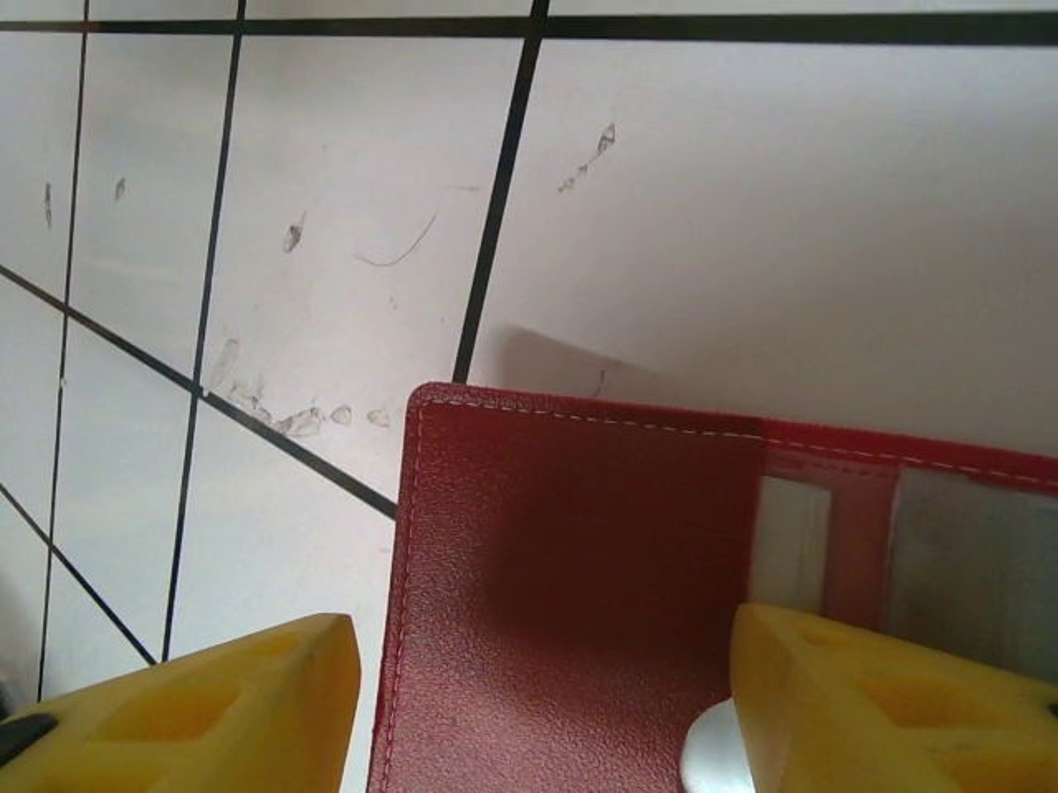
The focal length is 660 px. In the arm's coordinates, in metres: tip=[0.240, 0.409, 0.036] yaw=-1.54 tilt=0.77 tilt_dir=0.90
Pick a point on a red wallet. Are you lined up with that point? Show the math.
Red wallet: at (571, 554)
Where the gripper would land, going straight down: (574, 628)
Error right in the image ≈ -0.001 m
Error up in the image ≈ 0.012 m
Image right, in the arm's axes = (cos(yaw), sin(yaw)) = (cos(-1.54), sin(-1.54)) = (0.031, -1.000)
Image up, in the arm's axes = (-sin(yaw), cos(yaw)) = (1.000, 0.031)
Move = error right * image right + error up * image up = -0.001 * (0.031, -1.000) + 0.012 * (1.000, 0.031) = (0.012, 0.001) m
Target = tip + move = (0.240, 0.409) + (0.012, 0.001) = (0.252, 0.410) m
Length of the move = sqrt(0.012^2 + 0.001^2) = 0.012 m
Lined up (within 0.02 m)? 0.012 < 0.02, so yes
